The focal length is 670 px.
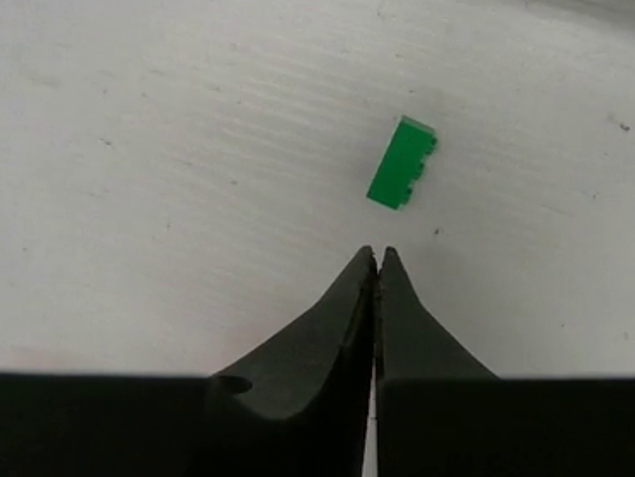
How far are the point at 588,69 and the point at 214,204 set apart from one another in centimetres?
11.2

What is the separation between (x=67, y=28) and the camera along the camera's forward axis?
0.190m

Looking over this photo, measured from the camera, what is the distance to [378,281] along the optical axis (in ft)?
0.407

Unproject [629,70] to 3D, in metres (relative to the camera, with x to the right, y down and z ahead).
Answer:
(0.082, -0.044, 0.164)

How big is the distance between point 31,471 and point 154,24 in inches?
6.63

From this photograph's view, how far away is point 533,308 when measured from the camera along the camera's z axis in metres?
0.194

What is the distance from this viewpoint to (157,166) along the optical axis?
0.200 m

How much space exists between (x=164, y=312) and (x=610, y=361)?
0.452 feet

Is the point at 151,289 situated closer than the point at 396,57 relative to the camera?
No

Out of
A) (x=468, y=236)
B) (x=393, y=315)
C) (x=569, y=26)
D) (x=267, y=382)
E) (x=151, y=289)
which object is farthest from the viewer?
(x=151, y=289)

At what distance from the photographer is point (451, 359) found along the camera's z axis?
0.283 feet

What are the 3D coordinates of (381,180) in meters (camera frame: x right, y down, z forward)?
(0.018, -0.016, 0.186)

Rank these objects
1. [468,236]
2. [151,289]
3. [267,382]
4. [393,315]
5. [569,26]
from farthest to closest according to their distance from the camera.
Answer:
1. [151,289]
2. [468,236]
3. [569,26]
4. [393,315]
5. [267,382]

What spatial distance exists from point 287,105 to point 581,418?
16.1cm

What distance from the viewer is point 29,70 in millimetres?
197

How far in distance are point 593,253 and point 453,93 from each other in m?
0.061

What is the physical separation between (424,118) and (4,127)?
123 mm

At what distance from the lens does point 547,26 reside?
6.47 inches

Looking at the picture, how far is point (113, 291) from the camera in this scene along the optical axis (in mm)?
219

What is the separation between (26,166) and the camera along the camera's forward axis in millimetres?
209

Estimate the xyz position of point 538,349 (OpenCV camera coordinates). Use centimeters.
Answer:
(6.7, 3.4, 19.8)

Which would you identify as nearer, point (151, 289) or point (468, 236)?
point (468, 236)

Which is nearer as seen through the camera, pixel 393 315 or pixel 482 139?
pixel 393 315
